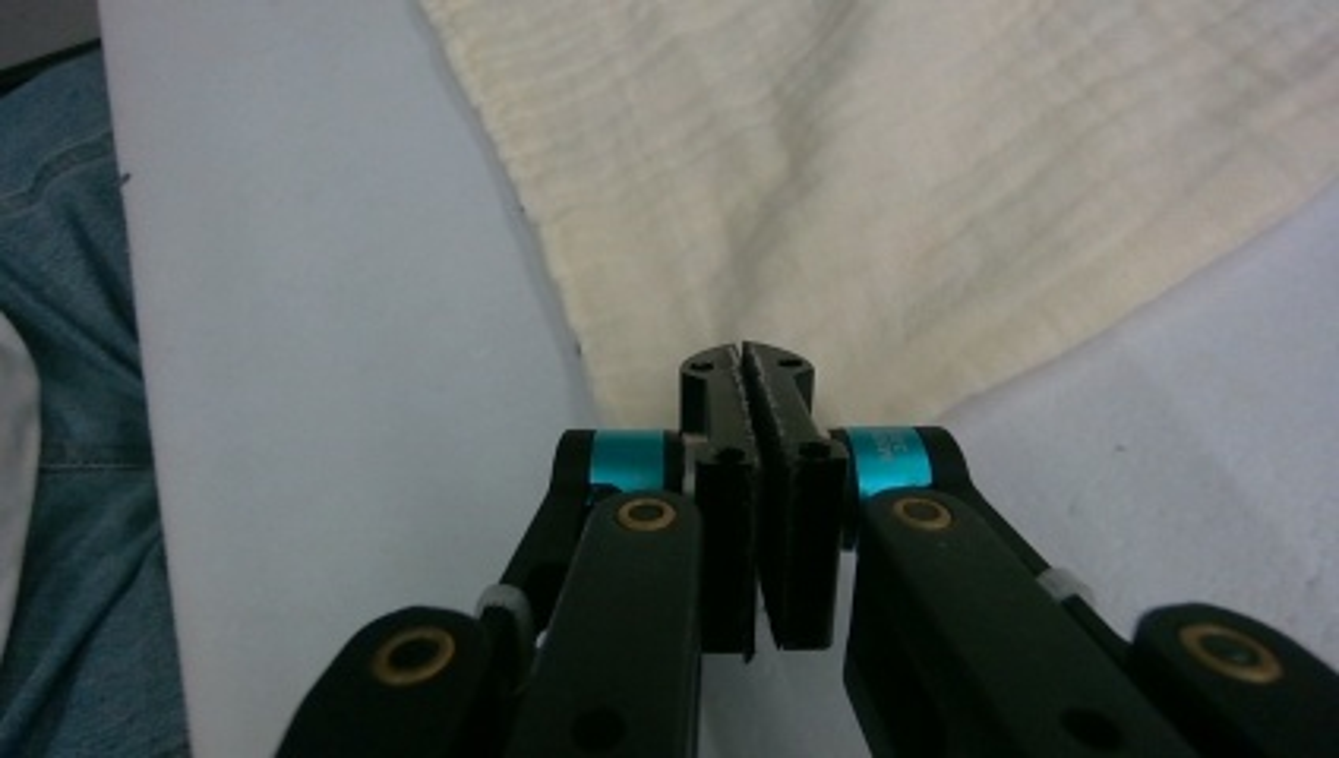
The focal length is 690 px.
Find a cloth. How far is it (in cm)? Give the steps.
Location: (898, 184)
Edges: (528, 213), (1286, 213)
Size in the image = 1286 - 528 = 758 px
Real size ≈ 13.6 cm
Depth = focal length * real size / size in the image = 690 * 13.6 / 758 = 12.4 cm
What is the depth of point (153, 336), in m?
0.135
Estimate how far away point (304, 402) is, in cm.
12.4
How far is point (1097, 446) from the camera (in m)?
0.104
